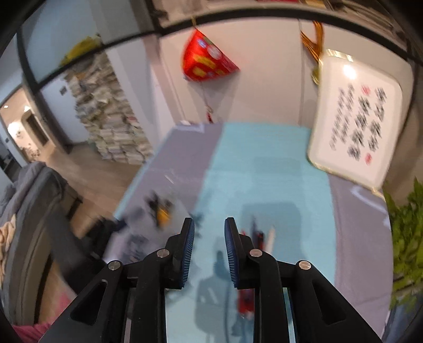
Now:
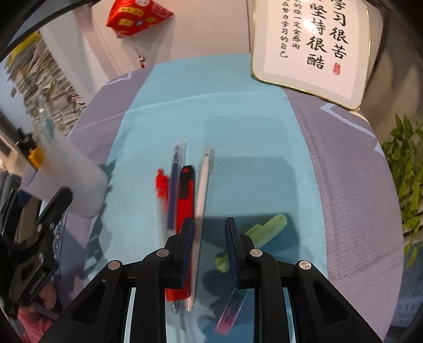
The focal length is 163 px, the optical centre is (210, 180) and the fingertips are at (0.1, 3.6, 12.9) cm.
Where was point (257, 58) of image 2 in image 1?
[313, 144]
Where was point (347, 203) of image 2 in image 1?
[354, 264]
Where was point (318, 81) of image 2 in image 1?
[353, 168]
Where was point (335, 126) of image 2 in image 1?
[358, 206]
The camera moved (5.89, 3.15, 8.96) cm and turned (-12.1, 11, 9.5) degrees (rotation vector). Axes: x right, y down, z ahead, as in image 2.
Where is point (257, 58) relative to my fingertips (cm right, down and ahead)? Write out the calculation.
Same point in image 1: (313, 144)
Lens distortion: too large to triangulate
Estimated depth ≈ 19.0 cm
Right of the camera ≈ 7.1 cm
Down from the camera ≈ -18.6 cm
From the fingertips = (right, down, depth) − fingertips = (7.1, -18.6, 19.0) − (0.1, 3.6, 12.9) = (7.0, -22.2, 6.1) cm
Between the fingers? no
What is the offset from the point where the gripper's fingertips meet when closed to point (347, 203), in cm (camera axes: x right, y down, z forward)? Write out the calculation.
Same point in image 1: (354, 264)
Lens distortion: too large to triangulate
Estimated depth ≈ 12.1 cm
Right of the camera ≈ 14.0 cm
Down from the camera ≈ 2.3 cm
From the fingertips = (right, down, depth) − fingertips = (14.0, 2.3, 12.1) − (0.1, 3.6, 12.9) = (13.9, -1.3, -0.8) cm
Between the fingers? no
